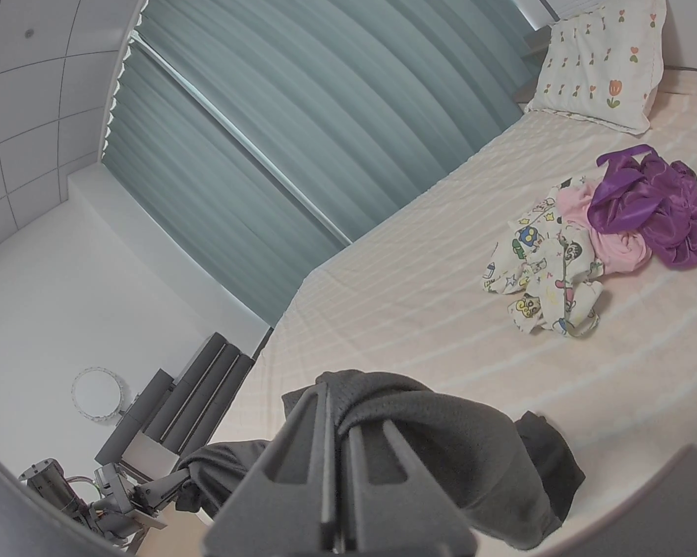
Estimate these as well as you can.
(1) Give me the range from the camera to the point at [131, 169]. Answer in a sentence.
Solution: From the lens, the point at [131, 169] is about 1.940 meters away.
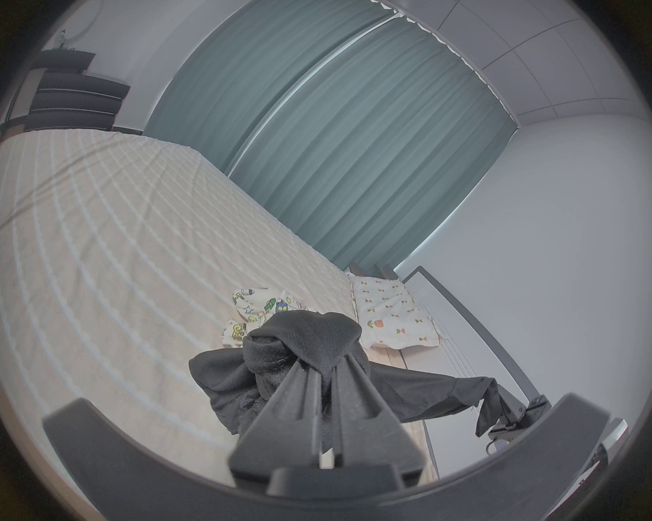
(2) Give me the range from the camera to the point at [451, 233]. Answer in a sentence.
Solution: From the lens, the point at [451, 233] is about 1.256 meters away.
